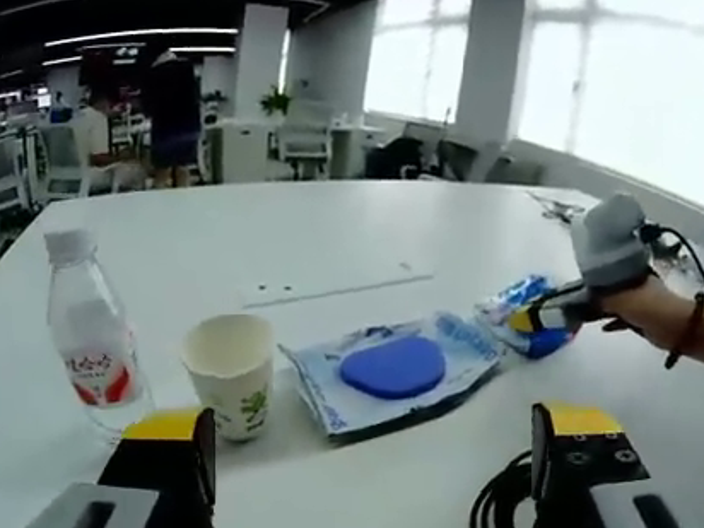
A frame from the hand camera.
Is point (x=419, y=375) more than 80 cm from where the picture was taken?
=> no
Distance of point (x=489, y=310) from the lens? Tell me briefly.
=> The picture puts point (x=489, y=310) at a depth of 41.7 cm.
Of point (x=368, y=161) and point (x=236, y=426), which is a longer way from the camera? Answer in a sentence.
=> From the camera's viewpoint, the farther of point (x=368, y=161) and point (x=236, y=426) is point (x=368, y=161).
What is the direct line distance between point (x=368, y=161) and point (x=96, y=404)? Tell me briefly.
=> The straight-line distance between point (x=368, y=161) and point (x=96, y=404) is 281.9 cm.
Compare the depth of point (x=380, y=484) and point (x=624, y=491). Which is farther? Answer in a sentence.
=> Of point (x=380, y=484) and point (x=624, y=491), the one with the larger depth is point (x=380, y=484).
